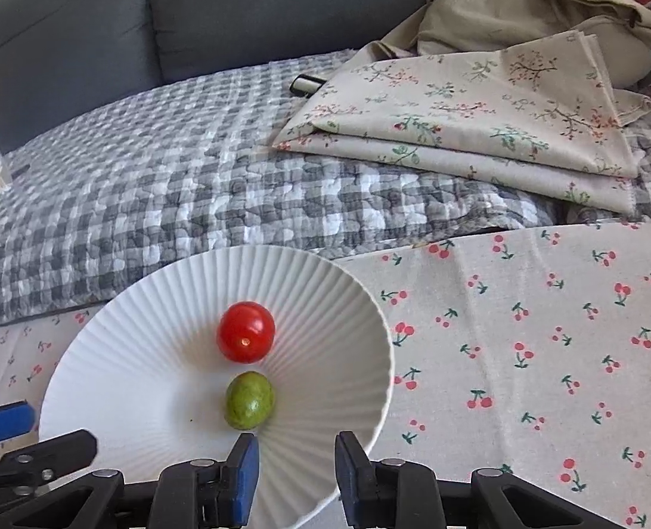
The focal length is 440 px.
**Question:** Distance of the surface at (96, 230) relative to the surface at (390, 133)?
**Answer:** about 27.2 centimeters

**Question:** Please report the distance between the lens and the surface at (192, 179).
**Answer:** about 39.0 centimeters

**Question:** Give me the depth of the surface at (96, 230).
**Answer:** about 37.3 centimeters

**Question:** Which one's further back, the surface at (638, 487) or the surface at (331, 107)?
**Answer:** the surface at (331, 107)

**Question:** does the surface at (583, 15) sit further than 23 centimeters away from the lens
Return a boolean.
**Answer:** true

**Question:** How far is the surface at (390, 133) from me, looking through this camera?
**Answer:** about 34.5 centimeters

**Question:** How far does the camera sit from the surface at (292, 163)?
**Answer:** about 37.3 centimeters

